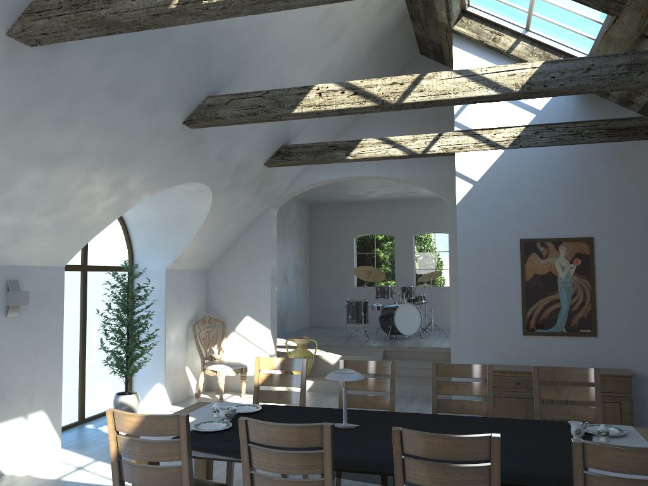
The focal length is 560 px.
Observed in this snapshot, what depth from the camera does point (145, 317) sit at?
674cm

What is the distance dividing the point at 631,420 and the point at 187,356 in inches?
216

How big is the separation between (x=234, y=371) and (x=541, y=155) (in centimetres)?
482

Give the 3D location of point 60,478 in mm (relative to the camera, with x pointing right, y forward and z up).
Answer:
(-2236, 4761, -1994)

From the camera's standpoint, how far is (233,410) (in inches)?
145

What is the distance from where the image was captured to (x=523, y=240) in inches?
241

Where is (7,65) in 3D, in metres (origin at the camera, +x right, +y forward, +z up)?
(-1.92, 3.41, 1.08)

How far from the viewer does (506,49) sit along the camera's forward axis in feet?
20.3

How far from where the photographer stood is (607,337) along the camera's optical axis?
586 cm

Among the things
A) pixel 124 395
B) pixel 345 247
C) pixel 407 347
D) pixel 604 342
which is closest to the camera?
pixel 604 342

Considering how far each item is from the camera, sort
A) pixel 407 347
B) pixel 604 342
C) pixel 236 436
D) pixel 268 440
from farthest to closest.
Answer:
pixel 407 347 → pixel 604 342 → pixel 236 436 → pixel 268 440

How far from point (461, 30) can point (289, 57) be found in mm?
2126

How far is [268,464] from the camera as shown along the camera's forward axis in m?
2.66

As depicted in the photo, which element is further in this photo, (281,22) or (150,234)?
(150,234)

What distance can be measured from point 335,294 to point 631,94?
8649 mm

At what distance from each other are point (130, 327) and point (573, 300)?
16.4 ft

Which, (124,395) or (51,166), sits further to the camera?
(124,395)

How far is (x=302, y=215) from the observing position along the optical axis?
13139 mm

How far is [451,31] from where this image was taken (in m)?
6.48

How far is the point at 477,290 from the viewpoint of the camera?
20.5 ft

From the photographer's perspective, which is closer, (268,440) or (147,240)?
(268,440)

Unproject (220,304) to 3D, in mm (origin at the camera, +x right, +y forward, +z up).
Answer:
(-1561, 8464, -921)

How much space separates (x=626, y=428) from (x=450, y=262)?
4.21 m
